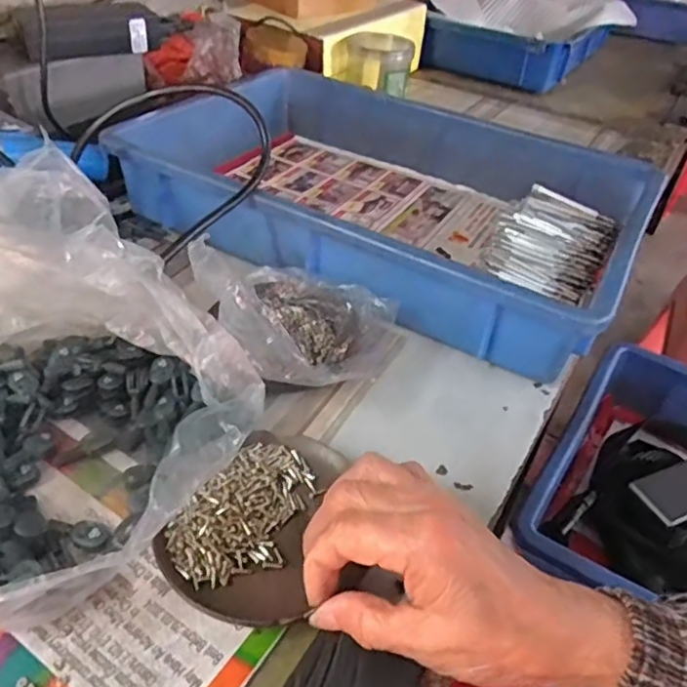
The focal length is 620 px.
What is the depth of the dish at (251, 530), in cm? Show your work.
Opposite edges: (267, 431), (219, 619)
Physical size ≈ 10.3 cm
Apparent size = √((267 − 219)² + (619 − 431)²) = 194 px
Depth = focal length × physical size ÷ apparent size = 620 × 10.3 ÷ 194 = 32.9 cm
